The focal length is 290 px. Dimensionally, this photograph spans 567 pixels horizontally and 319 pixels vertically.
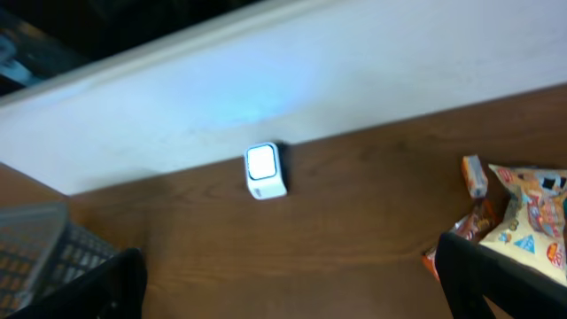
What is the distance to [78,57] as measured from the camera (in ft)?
2.15

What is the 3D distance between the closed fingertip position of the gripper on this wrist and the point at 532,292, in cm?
6.4

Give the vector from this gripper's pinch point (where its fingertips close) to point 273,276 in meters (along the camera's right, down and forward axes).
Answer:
(-0.017, 0.229, 0.541)

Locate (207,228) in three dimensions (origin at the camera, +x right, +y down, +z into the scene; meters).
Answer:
(-0.195, 0.187, 0.766)

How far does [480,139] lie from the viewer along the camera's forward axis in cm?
66.1

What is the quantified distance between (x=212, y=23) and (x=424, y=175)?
57.1cm

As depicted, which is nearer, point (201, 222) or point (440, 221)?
point (440, 221)

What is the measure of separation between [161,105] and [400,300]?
0.67 metres

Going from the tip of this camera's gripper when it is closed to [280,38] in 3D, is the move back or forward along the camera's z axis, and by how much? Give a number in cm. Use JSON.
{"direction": "forward", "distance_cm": 47.5}

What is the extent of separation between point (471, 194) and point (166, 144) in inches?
30.37

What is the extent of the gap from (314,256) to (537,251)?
0.40 metres

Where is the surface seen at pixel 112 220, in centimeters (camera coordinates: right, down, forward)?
(-53.0, 19.6, 90.0)

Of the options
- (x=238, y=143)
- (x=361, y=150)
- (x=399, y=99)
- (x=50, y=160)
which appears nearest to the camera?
(x=399, y=99)

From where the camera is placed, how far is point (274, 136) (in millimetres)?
804

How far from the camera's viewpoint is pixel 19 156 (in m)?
0.86

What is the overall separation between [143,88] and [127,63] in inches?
2.43

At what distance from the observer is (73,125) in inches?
29.83

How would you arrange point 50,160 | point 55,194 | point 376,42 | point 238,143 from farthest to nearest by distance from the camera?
point 55,194
point 50,160
point 238,143
point 376,42

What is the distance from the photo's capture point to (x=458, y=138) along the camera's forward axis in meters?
0.68

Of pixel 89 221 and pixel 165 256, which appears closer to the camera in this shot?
pixel 165 256

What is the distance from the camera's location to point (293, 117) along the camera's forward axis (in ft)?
2.44

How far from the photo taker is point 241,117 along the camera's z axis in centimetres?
74.1

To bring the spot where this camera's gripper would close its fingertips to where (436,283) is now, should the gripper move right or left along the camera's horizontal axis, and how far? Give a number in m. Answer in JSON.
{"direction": "right", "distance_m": 0.048}

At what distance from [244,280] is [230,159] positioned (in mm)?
366

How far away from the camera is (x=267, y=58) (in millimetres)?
606

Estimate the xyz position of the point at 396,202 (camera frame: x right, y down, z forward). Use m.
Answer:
(0.258, 0.099, 0.641)
